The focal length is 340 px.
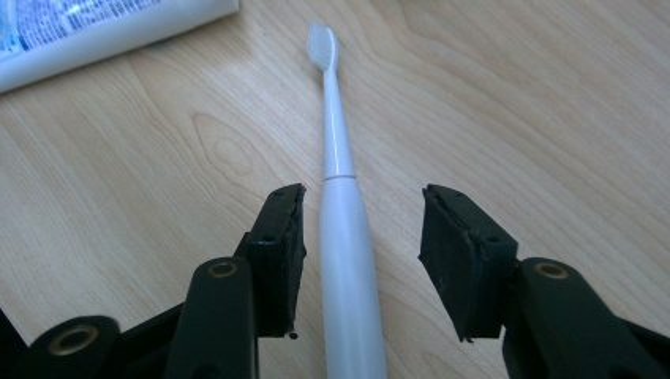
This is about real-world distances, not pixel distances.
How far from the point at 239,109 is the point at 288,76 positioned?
32 mm

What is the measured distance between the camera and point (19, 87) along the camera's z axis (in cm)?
18.7

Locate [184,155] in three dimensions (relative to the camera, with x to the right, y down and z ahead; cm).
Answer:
(-7.8, -1.8, 17.8)

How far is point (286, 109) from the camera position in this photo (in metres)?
0.182

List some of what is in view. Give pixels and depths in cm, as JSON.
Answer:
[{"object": "toothpaste tube", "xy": [95, 30], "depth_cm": 16.8}, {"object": "white electric toothbrush", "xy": [340, 220], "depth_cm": 15.0}]

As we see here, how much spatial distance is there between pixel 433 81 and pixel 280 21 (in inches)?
3.62

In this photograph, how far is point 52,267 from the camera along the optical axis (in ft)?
0.550

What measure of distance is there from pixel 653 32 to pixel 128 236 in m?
0.298

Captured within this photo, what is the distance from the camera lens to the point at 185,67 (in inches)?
7.42

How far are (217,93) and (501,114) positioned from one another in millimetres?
151

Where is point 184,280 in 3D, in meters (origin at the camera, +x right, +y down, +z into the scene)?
(-0.073, 0.044, 0.165)

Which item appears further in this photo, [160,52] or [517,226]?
[160,52]

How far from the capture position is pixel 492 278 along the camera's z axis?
0.069 meters

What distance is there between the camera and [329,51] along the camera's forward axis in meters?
0.184

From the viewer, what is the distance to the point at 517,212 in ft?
0.556

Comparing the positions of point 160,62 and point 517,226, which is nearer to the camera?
point 517,226

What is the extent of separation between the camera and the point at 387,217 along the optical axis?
170 mm
